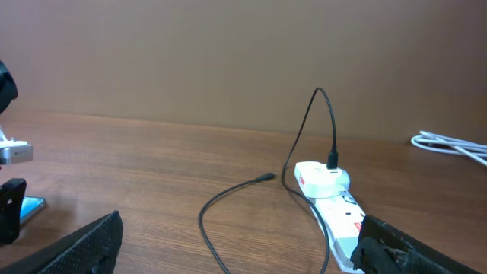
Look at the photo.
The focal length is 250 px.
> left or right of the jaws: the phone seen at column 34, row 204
left
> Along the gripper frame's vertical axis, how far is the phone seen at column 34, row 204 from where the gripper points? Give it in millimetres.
164 down
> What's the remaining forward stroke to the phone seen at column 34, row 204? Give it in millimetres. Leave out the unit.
205
